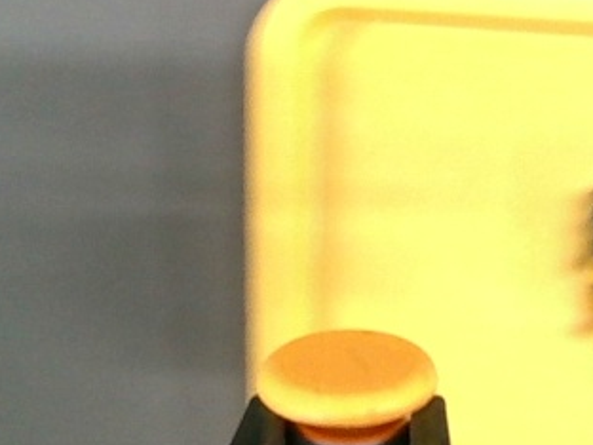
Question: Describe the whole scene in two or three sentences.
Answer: A yellow tray-like item with a rounded corner and a raised rim lies on a plain grey surface. At the bottom, dark gripper fingers hold an orange object with a smooth, rounded top. A blurry dark and orange shape is partly visible at the right edge.

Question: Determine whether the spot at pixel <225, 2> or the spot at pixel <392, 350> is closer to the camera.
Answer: The spot at pixel <392, 350>.

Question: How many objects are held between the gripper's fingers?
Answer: One

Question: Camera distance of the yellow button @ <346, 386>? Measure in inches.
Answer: Approximately 6.0 inches.

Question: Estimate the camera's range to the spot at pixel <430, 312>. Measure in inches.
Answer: Approximately 14.6 inches.

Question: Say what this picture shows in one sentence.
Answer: A gripper with dark fingers holds a rounded orange object near the edge of a yellow tray-like surface.

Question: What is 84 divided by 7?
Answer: 12

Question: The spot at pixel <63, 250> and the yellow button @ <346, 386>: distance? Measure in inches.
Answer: Approximately 10.5 inches.

